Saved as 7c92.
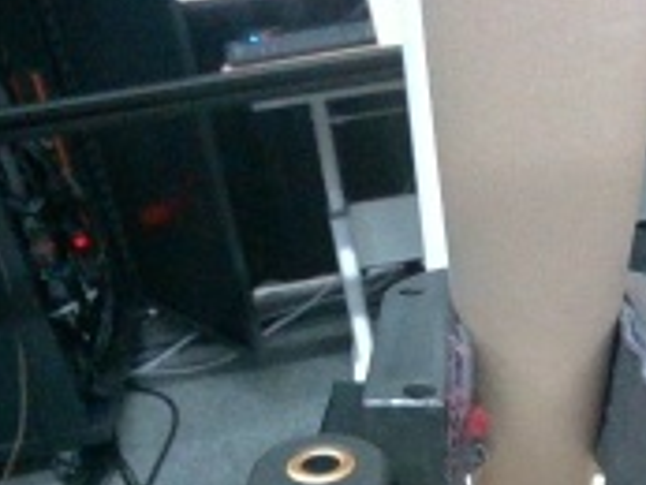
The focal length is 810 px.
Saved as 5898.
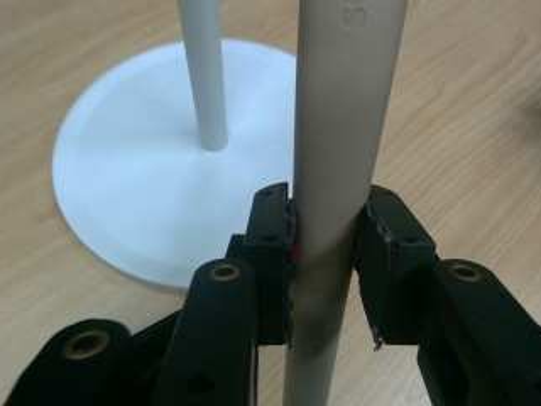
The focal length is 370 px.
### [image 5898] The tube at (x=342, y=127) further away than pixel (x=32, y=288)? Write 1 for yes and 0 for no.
0

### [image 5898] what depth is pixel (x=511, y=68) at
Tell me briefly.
About 0.322m.

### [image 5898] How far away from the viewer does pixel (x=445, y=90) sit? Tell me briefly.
Approximately 0.305m.

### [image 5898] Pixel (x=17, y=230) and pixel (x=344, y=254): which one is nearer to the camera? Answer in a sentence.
Pixel (x=344, y=254) is nearer.

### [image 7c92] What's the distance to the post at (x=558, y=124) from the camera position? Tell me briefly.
About 0.074m.

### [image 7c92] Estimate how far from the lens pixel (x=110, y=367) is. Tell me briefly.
Roughly 1.766m from the viewpoint.

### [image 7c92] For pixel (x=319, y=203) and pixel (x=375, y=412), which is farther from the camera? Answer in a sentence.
It's pixel (x=319, y=203).

